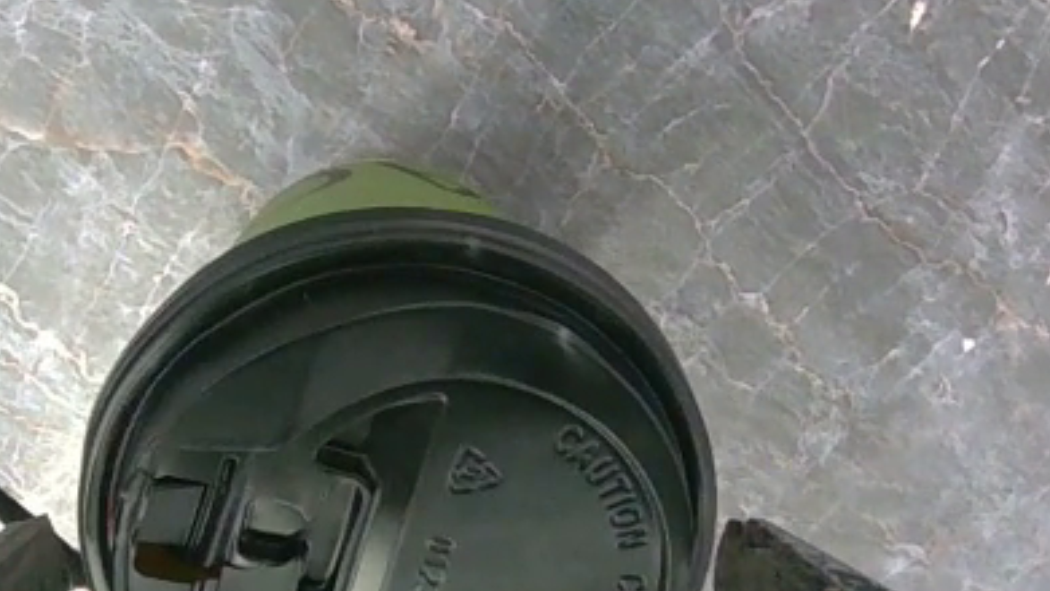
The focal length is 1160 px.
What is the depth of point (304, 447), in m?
0.149
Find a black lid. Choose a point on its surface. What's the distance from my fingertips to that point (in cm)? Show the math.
Where the fingertips would meet: at (387, 546), depth ≈ 15.0 cm
Black lid: at (401, 471), depth ≈ 15.3 cm
Forward = object depth - fingertip depth = 15.3 - 15.0 = 0.3 cm
Right of the fingertips ≈ 0.2 cm
Down from the fingertips ≈ -0.9 cm
Straight-line distance = √(forward² + right² + down²) = √(0.3² + 0.2² + (-0.9)²) = 1.0 cm
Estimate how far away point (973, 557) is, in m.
0.303
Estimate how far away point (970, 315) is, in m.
0.274
